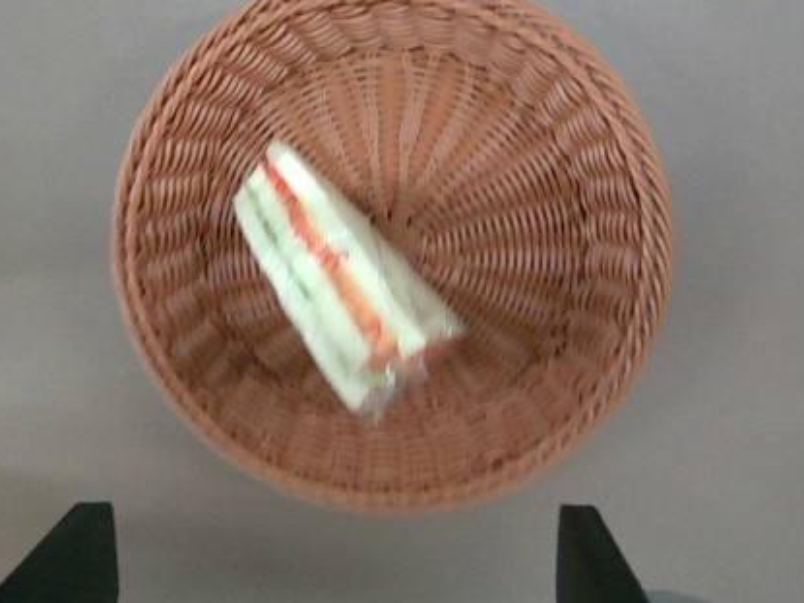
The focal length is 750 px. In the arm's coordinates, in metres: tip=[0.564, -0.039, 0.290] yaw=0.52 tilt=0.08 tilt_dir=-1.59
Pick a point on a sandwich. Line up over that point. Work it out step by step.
Sandwich: pixel (345, 274)
Where the gripper would land: (384, 297)
Error right in the picture ≈ -0.019 m
Error up in the picture ≈ 0.007 m
Picture right, in the arm's axes = (cos(yaw), sin(yaw)) = (cos(0.52), sin(0.52)) = (0.868, 0.497)
Picture up, in the arm's axes = (-sin(yaw), cos(yaw)) = (-0.497, 0.868)
Move = error right × picture right + error up × picture up = -0.019 × (0.868, 0.497) + 0.007 × (-0.497, 0.868) = (-0.020, -0.003) m
Target = tip + move = (0.564, -0.039) + (-0.020, -0.003) = (0.544, -0.042) m
Distance to move = √((-0.020)² + (-0.003)²) = 0.02022 m
Lined up before moving (within 0.02 m)? 0.02022 ≥ 0.02, so no
